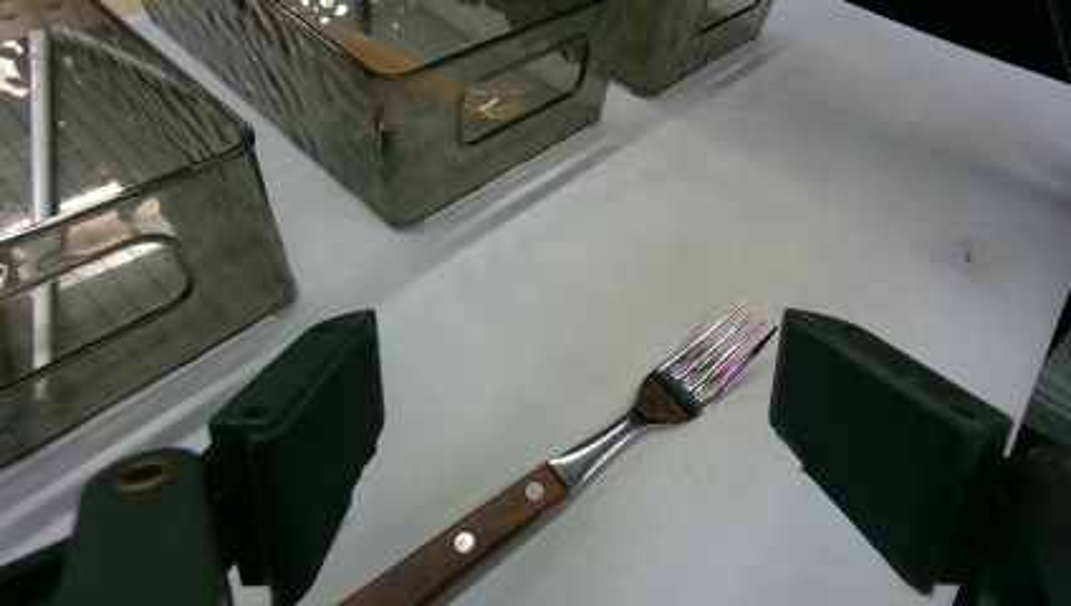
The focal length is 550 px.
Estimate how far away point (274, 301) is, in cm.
21.1
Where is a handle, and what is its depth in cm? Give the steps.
Pixel: (448, 559)
Edge pixels: (445, 533), (471, 570)
Size in the image = sqrt((471 - 445)^2 + (570 - 533)^2) = 45 px
Actual size: about 1.3 cm
Depth = focal length * actual size / size in the image = 550 * 1.3 / 45 = 15.9 cm
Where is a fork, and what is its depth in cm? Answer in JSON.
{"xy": [683, 387], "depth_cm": 21.5}
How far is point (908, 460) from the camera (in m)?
0.071
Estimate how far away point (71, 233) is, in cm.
14.0
